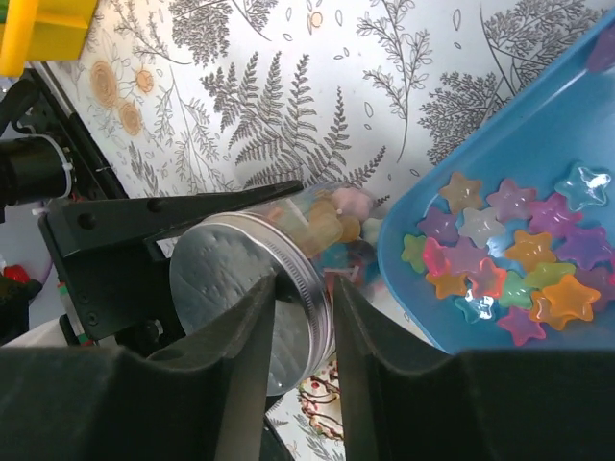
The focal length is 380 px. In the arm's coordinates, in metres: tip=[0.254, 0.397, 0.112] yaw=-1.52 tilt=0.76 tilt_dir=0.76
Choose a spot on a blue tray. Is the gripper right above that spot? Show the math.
Blue tray: at (558, 124)
Where the gripper would land: (307, 281)
Error right in the picture ≈ 0.076 m
Error up in the picture ≈ 0.060 m
Picture right, in the arm's axes = (cos(yaw), sin(yaw)) = (cos(-1.52), sin(-1.52)) = (0.051, -0.999)
Picture up, in the arm's axes = (-sin(yaw), cos(yaw)) = (0.999, 0.051)
Move = error right × picture right + error up × picture up = 0.076 × (0.051, -0.999) + 0.060 × (0.999, 0.051) = (0.064, -0.073) m
Target = tip + move = (0.254, 0.397) + (0.064, -0.073) = (0.318, 0.324) m
Length of the move = √(0.064² + (-0.073)²) = 0.097 m
Lined up (within 0.02 m)? 0.097 ≥ 0.02, so no
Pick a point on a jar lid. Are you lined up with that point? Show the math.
Jar lid: at (223, 254)
Where the gripper would land: (307, 281)
Error right in the picture ≈ -0.038 m
Error up in the picture ≈ 0.007 m
Picture right, in the arm's axes = (cos(yaw), sin(yaw)) = (cos(-1.52), sin(-1.52)) = (0.051, -0.999)
Picture up, in the arm's axes = (-sin(yaw), cos(yaw)) = (0.999, 0.051)
Move = error right × picture right + error up × picture up = -0.038 × (0.051, -0.999) + 0.007 × (0.999, 0.051) = (0.005, 0.038) m
Target = tip + move = (0.254, 0.397) + (0.005, 0.038) = (0.259, 0.435) m
Length of the move = √(0.005² + 0.038²) = 0.038 m
Lined up (within 0.02 m)? 0.038 ≥ 0.02, so no
